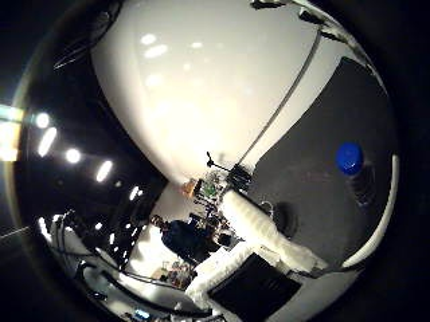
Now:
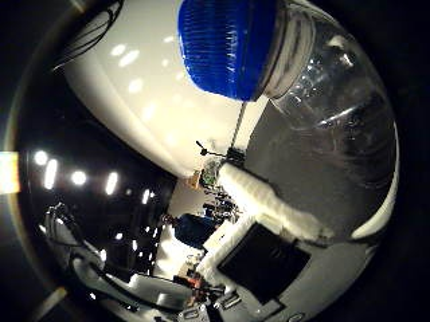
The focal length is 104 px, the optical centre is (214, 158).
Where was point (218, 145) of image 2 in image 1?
[226, 159]
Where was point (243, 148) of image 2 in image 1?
[251, 168]
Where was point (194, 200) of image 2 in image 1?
[180, 207]
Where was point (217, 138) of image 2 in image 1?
[227, 153]
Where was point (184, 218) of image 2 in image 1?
[175, 224]
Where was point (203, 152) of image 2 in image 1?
[209, 163]
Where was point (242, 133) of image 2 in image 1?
[254, 153]
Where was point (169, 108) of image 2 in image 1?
[191, 113]
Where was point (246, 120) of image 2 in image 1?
[263, 141]
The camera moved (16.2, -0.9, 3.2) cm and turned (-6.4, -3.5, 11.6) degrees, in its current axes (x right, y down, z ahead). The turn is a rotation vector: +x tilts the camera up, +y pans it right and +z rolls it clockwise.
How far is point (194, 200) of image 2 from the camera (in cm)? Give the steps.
Match in image 1: (180, 207)
Lens distortion: small
Corrected for the turn = (180, 207) rotated by (6.4, 3.5, -11.6) degrees = (197, 198)
Disparity in x = 197 - 194 = 3 px, too small to triangulate
Estimated depth ≈ 607.9 cm
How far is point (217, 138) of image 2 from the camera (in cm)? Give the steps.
Match in image 1: (227, 153)
Lens distortion: small
Corrected for the turn = (227, 153) rotated by (6.4, 3.5, -11.6) degrees = (231, 138)
Disparity in x = 231 - 217 = 14 px
Pixels from centre = 231 - 214 = 17 px
Depth = (focal length · move right - pixels from centre · move ahead) / disparity = (104 · 16.2 - 17 · 3.2) / 14 = (1684.8 - 54.4) / 14 = 1630.4 / 14 = 116.5 cm
